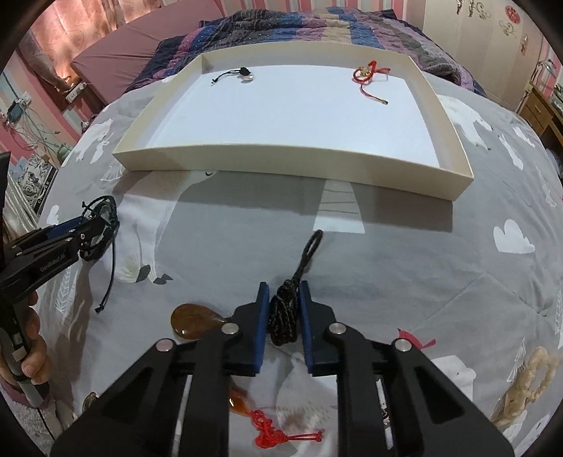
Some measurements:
1. Depth reading at the point at x=149, y=130?
A: 529 mm B: 331 mm C: 130 mm D: 207 mm
D
2. Depth reading at the point at x=147, y=120?
A: 200 mm B: 339 mm
A
3. Depth reading at the point at x=411, y=135?
A: 170 mm B: 89 mm
A
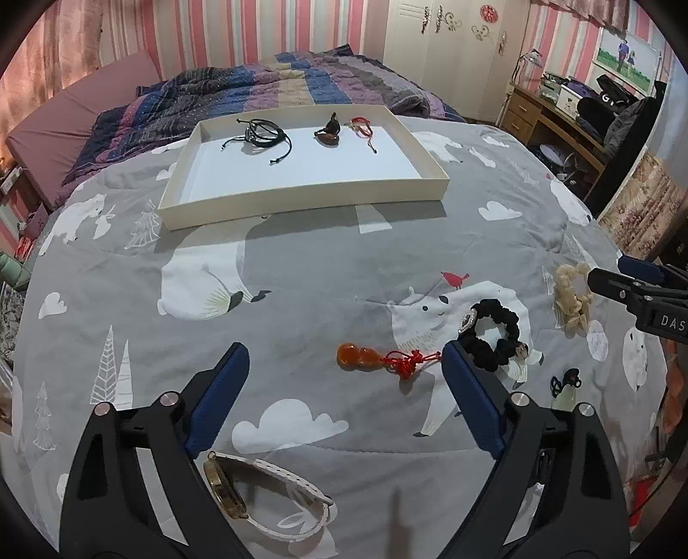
4. Depth reading at the point at x=471, y=381?
A: 40 mm B: 78 mm
B
5. Depth reading at the point at x=421, y=425?
A: 752 mm B: 350 mm C: 163 mm D: 1615 mm
C
6. Depth reading at the point at x=486, y=234?
A: 671 mm B: 183 mm C: 282 mm D: 435 mm
C
